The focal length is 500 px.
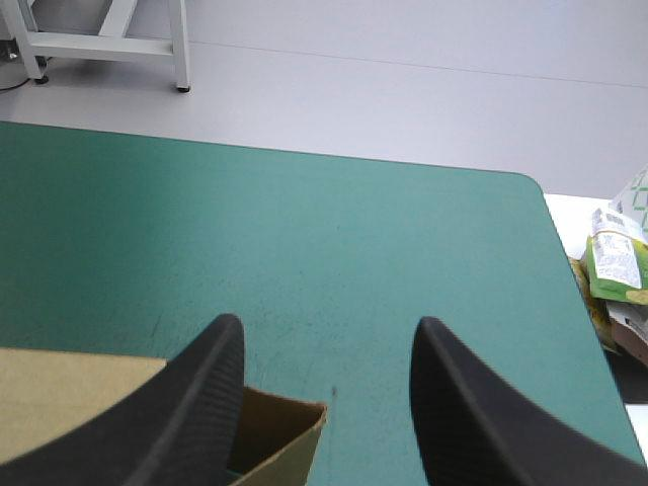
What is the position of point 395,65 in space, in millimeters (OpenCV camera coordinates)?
(281, -596, 1939)

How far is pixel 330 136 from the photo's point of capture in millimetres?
1612

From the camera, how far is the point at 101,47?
1.64 meters

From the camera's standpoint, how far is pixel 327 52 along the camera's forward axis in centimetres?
194.5

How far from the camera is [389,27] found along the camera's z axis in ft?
6.99

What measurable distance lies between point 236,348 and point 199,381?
0.91 inches

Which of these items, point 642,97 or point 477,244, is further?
point 642,97

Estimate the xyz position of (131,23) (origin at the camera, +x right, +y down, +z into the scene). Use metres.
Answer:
(-0.708, -0.724, 1.866)

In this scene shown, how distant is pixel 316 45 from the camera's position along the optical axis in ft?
6.46

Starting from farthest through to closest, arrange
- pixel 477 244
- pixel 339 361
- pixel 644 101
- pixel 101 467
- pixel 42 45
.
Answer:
pixel 644 101
pixel 42 45
pixel 477 244
pixel 339 361
pixel 101 467

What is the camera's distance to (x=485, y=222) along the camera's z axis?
0.69 metres

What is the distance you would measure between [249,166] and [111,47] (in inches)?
47.70

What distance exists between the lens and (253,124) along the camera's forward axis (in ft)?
5.28

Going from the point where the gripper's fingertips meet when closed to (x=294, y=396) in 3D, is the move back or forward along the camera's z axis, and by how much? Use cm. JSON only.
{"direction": "forward", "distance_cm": 37.6}

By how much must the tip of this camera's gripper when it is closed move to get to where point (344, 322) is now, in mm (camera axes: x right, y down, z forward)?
(23, 83, 437)

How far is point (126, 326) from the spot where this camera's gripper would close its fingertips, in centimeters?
45.9

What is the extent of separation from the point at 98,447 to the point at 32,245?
1.940ft

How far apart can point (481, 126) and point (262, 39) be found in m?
0.89

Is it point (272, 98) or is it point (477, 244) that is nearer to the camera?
point (477, 244)

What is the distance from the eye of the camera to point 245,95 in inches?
66.92

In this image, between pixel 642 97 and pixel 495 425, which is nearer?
pixel 495 425

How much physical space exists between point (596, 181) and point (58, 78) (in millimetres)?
1773

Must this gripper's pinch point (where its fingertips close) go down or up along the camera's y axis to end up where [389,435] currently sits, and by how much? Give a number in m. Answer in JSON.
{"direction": "down", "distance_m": 0.176}

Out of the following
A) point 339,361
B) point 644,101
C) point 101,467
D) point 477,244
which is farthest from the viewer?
point 644,101

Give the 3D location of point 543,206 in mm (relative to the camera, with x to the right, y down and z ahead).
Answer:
(317, -19, 723)

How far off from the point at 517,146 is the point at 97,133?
54.66 inches

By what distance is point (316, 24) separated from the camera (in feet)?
6.80
